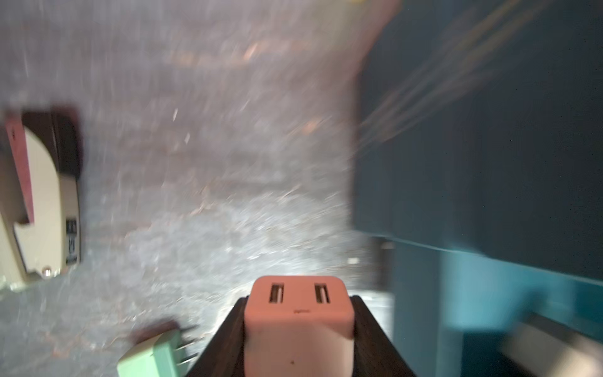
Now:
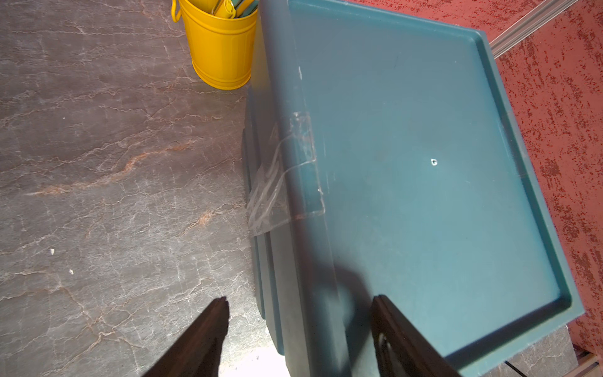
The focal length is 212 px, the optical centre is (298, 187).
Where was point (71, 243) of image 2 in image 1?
[191, 112]
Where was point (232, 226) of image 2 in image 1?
[336, 142]
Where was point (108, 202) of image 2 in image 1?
[226, 83]
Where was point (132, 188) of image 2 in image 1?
[249, 76]
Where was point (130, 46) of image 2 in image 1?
out of view
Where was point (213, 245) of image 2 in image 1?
[314, 156]
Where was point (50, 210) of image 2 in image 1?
[178, 76]
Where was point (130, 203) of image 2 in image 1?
[245, 90]
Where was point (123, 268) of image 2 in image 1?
[230, 151]
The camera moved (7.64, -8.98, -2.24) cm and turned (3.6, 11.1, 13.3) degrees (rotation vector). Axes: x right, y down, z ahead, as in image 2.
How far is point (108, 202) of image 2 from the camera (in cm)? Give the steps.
Same point in image 1: (226, 83)
Lens distortion: small, but non-square pixels can throw off triangulation
Depth ≈ 25.8 cm
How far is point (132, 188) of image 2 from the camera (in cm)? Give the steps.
Same point in image 1: (249, 76)
Lens distortion: small, but non-square pixels can throw off triangulation
Depth ≈ 26.9 cm
